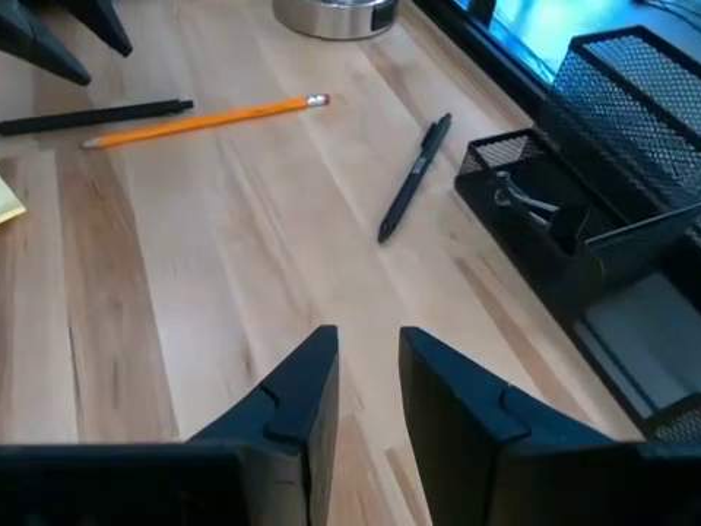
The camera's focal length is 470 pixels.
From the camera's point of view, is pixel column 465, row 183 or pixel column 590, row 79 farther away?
Pixel column 465, row 183.

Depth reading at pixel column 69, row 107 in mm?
351 millimetres.

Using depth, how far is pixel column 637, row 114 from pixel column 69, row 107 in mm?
383 millimetres.

